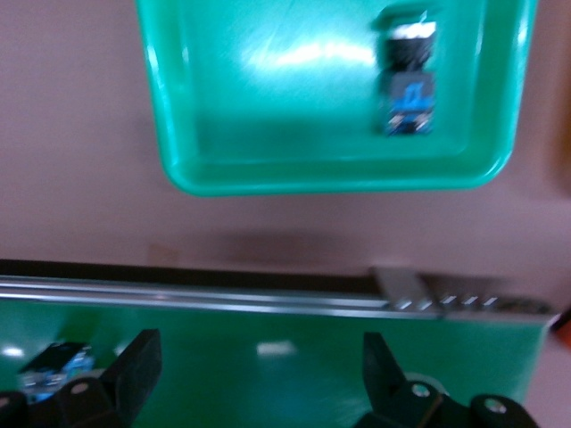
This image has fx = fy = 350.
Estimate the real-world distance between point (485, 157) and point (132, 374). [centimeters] approx. 25.9 cm
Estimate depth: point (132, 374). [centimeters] approx. 12.2 cm
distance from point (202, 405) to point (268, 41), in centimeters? approx. 28.3 cm
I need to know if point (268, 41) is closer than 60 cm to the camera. yes
